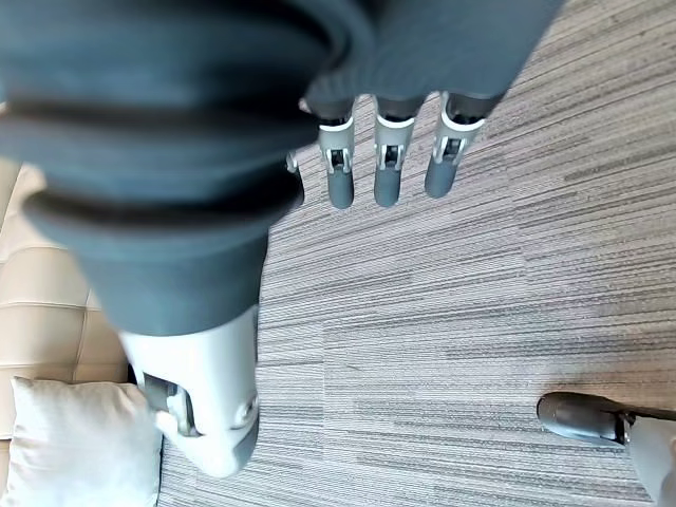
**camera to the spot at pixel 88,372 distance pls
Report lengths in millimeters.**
It's about 1122 millimeters away.

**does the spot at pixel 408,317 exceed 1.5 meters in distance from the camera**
nope

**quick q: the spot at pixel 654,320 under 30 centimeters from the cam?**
nope

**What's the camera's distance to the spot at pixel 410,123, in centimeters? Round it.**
It's about 13 centimeters away.

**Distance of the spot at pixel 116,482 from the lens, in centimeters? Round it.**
That's 96 centimeters.

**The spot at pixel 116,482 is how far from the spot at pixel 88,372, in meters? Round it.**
0.37 meters or so.

